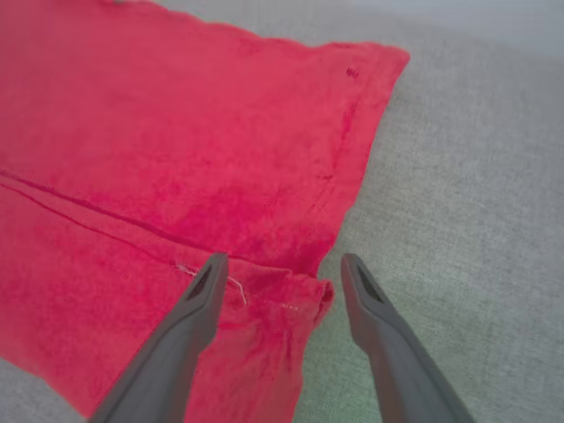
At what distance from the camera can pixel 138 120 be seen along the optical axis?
17.3 centimetres

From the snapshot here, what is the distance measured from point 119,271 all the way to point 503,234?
196 millimetres

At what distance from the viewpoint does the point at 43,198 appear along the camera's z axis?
0.156 metres

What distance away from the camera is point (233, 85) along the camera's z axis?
18.4 cm

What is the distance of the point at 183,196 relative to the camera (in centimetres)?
15.5

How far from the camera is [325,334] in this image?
0.434 feet

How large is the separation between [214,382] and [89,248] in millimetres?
91

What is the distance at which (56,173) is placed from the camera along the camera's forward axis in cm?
16.3

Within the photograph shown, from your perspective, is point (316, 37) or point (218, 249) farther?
point (316, 37)

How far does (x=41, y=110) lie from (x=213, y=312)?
0.630 ft

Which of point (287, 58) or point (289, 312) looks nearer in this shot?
point (289, 312)

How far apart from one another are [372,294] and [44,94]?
0.769 ft

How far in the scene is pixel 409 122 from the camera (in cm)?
17.4

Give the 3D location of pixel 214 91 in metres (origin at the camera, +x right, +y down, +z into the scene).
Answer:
(-0.042, -0.076, 0.181)

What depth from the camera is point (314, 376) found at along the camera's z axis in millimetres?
128

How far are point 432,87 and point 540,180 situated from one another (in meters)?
0.084

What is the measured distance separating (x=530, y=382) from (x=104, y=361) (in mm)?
194

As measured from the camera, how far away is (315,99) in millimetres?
173

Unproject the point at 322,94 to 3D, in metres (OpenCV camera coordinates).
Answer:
(0.024, -0.070, 0.173)

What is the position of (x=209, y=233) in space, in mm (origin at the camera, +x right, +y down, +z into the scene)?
(-37, 11, 146)
